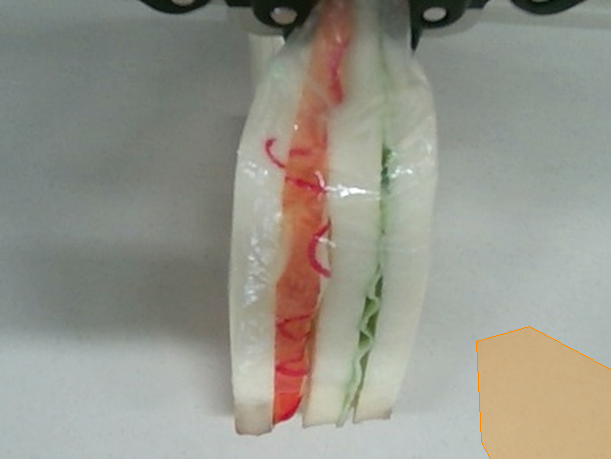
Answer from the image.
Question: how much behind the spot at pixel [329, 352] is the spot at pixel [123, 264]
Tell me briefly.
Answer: By about 68 millimetres.

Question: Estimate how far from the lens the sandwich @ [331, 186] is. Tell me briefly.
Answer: Depth: 132 millimetres.

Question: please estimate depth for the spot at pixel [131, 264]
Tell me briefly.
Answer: Roughly 217 millimetres from the viewpoint.

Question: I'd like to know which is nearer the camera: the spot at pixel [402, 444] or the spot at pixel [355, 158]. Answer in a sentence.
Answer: The spot at pixel [355, 158] is closest.

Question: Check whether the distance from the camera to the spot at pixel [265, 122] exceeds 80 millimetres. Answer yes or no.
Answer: Yes

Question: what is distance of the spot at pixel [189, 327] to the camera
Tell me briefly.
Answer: 211 millimetres, roughly.

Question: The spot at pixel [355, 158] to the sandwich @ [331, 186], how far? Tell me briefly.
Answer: Best guess: 8 millimetres.

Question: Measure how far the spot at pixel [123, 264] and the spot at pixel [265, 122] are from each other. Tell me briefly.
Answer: Around 107 millimetres, point to point.

